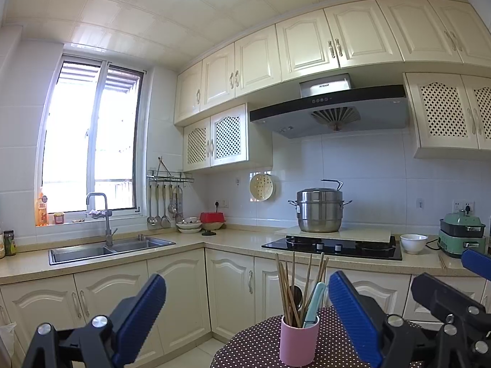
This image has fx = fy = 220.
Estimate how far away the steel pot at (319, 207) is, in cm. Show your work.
Real span ≈ 27.5 cm
Opposite edges: (297, 221), (342, 198)
Span in the image = √((342 − 297)² + (221 − 198)²) = 51 px
Depth = focal length × real span / span in the image = 220 × 27.5 / 51 = 118.6 cm
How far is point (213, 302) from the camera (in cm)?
138.4
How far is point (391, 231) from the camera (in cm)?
115.5
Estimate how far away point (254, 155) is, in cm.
147.4
